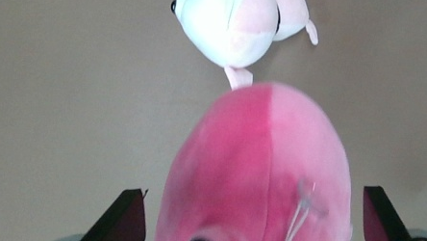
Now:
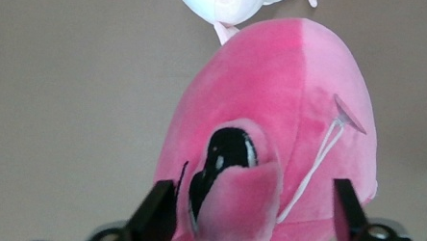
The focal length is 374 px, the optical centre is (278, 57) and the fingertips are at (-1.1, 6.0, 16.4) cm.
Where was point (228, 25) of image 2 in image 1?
[237, 68]
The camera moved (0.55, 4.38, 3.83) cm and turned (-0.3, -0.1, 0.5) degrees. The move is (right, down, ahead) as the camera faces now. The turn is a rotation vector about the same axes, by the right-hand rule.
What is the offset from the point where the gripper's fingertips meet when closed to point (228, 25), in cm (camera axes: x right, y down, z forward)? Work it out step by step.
Match in image 1: (237, 68)
Lens distortion: small
Corrected for the turn = (237, 68) rotated by (0.3, 0.1, -0.5) degrees = (238, 66)
Disparity in y = 66 - 25 = 41 px
Pixels from centre = 66 - 57 = 9 px
Depth = (focal length × move down - pixels from centre × move ahead) / disparity = (374 × 4.38 - 9 × 3.83) / 41 = (1638.12 - 34.47) / 41 = 1603.65 / 41 = 39.1 cm
Right of the camera = (x - centre x) × depth / focal length = (228 - 278) × 39.1 / 374 = -5.2 cm
Down from the camera = (y - centre y) × depth / focal length = (25 - 57) × 39.1 / 374 = -3.3 cm
Offset = (right, down, depth) - fingertips = (-5.2, -3.3, 39.1) - (-1.1, 6.0, 16.4) = (-4.1, -9.3, 22.7) cm
Would the fingertips close on that exact spot? no
